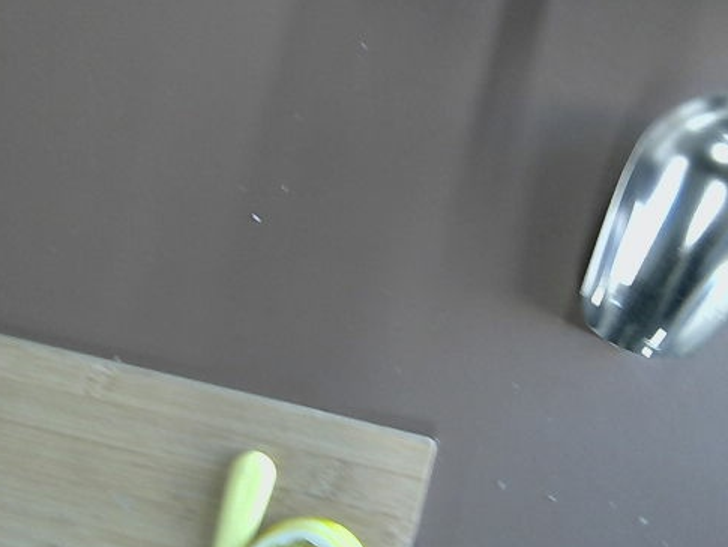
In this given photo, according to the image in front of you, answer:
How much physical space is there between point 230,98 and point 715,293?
0.29 m

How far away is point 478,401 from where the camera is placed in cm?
38.9

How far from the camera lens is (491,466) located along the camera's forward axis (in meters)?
0.39

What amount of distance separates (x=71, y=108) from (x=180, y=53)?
0.07 m

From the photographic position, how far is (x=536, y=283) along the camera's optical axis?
0.39 metres

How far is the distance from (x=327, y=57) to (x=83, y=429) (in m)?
0.25

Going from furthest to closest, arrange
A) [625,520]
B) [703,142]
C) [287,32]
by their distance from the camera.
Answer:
[287,32] → [625,520] → [703,142]

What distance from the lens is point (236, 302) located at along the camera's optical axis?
1.310ft

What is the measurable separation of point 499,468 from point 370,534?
3.13 inches

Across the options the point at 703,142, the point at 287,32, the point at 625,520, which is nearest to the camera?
the point at 703,142

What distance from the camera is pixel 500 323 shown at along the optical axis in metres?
0.39

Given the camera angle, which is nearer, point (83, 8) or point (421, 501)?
point (421, 501)

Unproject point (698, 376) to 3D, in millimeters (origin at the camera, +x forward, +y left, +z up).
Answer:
(385, -189, -58)

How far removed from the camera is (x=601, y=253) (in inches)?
14.37

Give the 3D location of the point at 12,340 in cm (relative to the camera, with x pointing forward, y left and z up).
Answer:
(38.7, 19.1, -3.6)

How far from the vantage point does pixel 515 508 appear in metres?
0.39

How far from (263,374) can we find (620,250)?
0.682 feet

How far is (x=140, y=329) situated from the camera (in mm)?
401

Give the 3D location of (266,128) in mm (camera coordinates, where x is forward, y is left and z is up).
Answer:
(405, 57, 84)

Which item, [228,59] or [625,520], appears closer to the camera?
[625,520]

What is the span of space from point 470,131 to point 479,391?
5.87 inches

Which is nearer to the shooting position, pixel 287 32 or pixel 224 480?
pixel 224 480

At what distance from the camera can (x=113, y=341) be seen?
40.1cm
